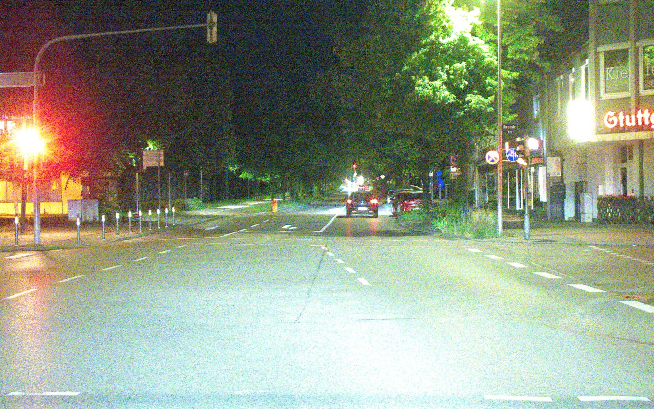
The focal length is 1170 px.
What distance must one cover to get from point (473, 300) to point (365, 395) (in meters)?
7.74

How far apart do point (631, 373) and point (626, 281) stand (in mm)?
10210

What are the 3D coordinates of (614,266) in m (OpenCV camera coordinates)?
(5.86, 1.33, 23.62)

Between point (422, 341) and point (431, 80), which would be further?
point (431, 80)

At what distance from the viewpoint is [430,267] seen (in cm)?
2322

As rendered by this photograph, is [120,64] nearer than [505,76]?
No

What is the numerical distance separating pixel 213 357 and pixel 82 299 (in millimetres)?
5856

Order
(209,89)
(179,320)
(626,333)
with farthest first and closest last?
(209,89)
(179,320)
(626,333)

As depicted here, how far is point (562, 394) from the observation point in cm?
882

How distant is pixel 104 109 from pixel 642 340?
155 ft

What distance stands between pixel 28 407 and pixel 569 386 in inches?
162

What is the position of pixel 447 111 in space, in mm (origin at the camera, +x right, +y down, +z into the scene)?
(4439, -3203, 42310)

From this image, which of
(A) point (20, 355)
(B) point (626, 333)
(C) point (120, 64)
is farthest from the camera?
(C) point (120, 64)

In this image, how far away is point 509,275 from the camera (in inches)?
838

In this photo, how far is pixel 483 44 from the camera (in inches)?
1515

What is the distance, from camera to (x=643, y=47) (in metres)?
39.2

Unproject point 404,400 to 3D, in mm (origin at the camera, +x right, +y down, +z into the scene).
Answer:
(571, 1422, 8335)

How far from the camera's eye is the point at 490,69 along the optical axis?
39659 mm

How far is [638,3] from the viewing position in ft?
130

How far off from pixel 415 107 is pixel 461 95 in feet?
6.48

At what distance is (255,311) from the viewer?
1446 cm

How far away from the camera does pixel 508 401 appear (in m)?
8.42

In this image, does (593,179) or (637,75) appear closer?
(637,75)
